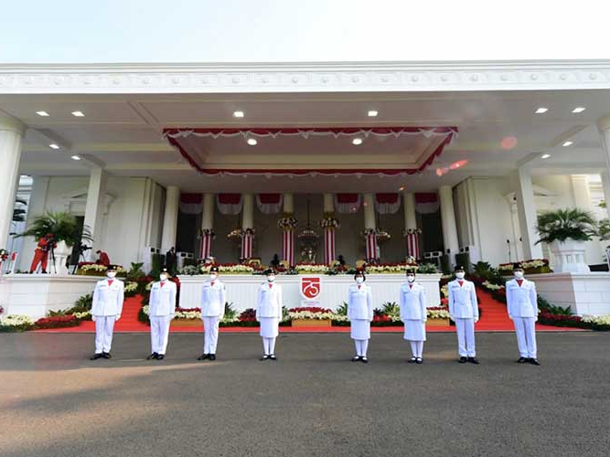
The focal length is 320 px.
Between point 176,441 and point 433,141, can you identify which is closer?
point 176,441

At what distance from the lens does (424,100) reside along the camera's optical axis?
871 cm

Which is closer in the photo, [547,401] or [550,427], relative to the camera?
[550,427]

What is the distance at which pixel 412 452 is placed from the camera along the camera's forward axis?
2.21m

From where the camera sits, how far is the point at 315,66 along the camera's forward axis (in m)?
8.38

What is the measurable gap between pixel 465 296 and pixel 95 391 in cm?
529

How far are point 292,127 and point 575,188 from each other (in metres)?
14.9

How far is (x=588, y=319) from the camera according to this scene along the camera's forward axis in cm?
804

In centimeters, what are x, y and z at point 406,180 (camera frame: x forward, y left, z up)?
(1572, -508, 240)

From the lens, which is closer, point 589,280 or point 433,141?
point 589,280

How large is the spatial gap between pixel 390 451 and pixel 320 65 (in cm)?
849

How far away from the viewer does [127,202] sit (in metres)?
15.3

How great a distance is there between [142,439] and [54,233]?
9.96 metres

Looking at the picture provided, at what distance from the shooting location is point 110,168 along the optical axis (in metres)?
14.2

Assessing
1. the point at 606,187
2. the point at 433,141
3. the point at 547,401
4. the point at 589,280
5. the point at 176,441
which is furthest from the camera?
the point at 606,187

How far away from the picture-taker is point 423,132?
1022cm

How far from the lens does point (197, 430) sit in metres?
2.62

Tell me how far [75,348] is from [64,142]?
901cm

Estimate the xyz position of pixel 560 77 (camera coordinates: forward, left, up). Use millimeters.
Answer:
(8136, -6681, 3962)

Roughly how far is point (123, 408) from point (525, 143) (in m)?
14.1

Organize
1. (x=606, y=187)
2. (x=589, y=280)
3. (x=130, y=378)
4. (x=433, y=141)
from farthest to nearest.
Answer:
(x=606, y=187)
(x=433, y=141)
(x=589, y=280)
(x=130, y=378)

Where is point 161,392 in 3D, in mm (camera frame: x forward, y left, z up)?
(3584, 1597, -1830)

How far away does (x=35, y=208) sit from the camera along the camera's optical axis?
15417 mm
